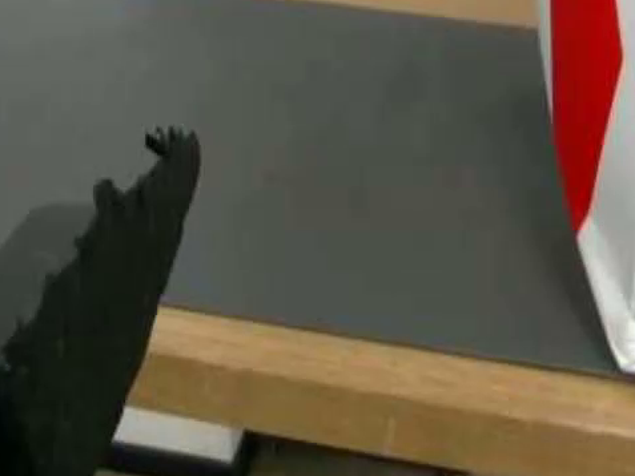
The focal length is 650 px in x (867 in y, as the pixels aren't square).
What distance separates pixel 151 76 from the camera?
48.2 centimetres

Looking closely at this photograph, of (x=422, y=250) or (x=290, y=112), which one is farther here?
(x=290, y=112)

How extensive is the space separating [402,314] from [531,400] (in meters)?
0.064

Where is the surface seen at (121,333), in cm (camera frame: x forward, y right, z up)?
(10.7, -3.0, -1.1)

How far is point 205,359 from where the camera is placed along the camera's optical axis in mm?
269

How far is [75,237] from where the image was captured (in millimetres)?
99

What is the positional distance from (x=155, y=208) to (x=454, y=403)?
0.515 feet

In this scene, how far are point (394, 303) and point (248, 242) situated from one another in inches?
3.16

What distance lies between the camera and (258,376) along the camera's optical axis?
0.263 m

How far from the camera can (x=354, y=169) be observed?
38.5 centimetres

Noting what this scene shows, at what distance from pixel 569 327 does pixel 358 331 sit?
90mm

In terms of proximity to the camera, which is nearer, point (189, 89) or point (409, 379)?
point (409, 379)

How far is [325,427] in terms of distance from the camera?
0.866 feet

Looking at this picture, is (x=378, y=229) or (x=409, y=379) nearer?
(x=409, y=379)

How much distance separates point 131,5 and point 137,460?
0.913m

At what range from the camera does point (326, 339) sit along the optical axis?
0.893 ft

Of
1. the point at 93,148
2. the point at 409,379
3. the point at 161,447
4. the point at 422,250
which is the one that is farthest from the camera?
the point at 161,447

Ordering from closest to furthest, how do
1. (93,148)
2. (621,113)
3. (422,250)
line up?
(621,113), (422,250), (93,148)

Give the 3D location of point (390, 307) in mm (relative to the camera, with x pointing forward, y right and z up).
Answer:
(287, 33, -23)

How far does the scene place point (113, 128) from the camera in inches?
16.66

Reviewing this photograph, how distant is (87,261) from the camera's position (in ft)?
0.323

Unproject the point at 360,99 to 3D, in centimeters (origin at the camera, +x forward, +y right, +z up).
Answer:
(46.7, 3.1, 7.6)

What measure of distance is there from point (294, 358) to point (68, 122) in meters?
0.233
